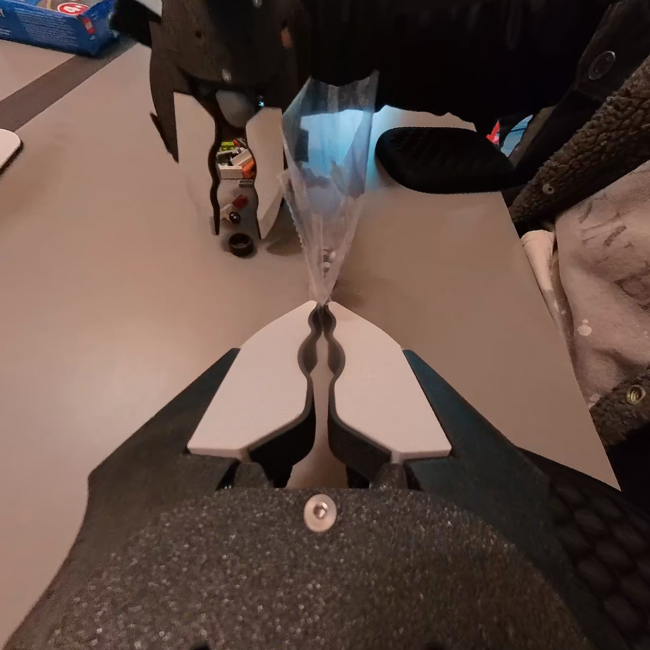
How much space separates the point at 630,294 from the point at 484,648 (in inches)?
11.30

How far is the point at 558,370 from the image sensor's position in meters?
0.228

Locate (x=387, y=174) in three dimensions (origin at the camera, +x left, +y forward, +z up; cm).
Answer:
(-7.9, 34.7, 19.1)

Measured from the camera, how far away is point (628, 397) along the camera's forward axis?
0.615 feet

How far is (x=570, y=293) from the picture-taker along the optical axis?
0.815 feet

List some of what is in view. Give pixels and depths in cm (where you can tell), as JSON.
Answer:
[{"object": "clear plastic bag", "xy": [329, 169]}, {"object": "grey table", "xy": [105, 316], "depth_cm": 19.8}, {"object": "blue box", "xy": [52, 24], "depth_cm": 37.0}, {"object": "black chair armrest", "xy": [443, 158], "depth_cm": 34.8}, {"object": "tyre", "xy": [241, 242], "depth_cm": 25.1}]

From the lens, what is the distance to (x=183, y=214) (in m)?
0.261

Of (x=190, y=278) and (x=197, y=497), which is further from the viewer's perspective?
(x=190, y=278)

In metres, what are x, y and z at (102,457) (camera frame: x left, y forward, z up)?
(0.126, 0.154, -0.075)

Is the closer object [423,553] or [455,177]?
[423,553]

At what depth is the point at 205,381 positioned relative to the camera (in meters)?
0.081

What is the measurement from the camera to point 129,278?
8.51 inches

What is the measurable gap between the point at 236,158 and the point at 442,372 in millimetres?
306

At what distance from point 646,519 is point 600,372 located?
4.12 inches

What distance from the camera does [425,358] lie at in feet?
0.711

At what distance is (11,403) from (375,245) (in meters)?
0.292

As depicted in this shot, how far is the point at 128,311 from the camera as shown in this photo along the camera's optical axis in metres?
0.202
